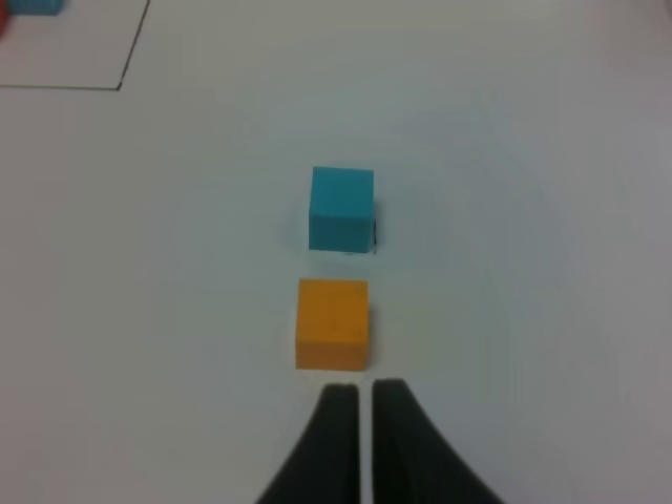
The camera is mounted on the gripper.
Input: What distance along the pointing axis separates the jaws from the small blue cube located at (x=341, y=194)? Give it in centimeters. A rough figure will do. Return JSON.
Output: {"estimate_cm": 30}
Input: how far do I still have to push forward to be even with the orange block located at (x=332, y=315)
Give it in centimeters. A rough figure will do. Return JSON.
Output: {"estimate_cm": 22}
